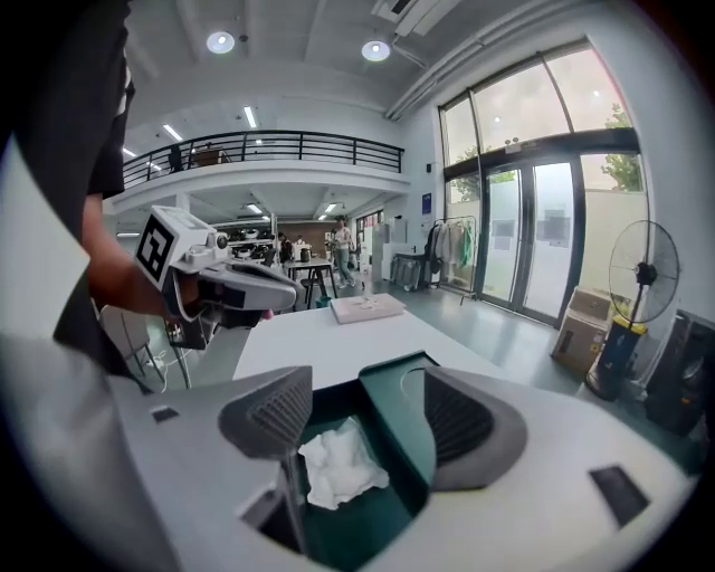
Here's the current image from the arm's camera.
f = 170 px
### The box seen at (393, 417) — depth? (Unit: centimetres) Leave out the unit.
18.7

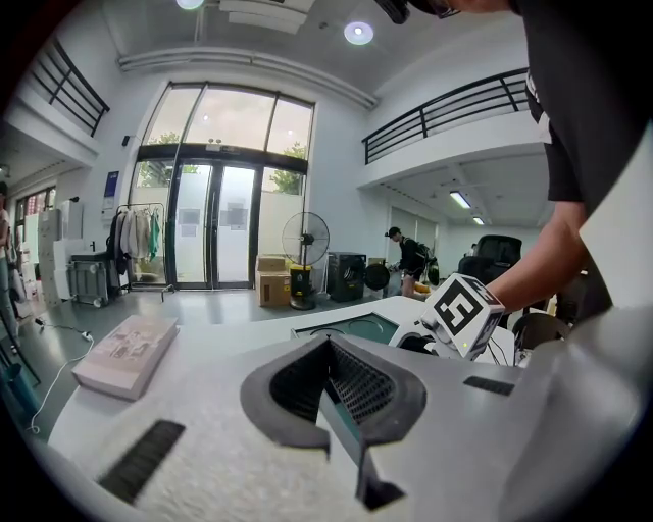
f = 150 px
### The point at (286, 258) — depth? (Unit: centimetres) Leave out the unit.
309.0

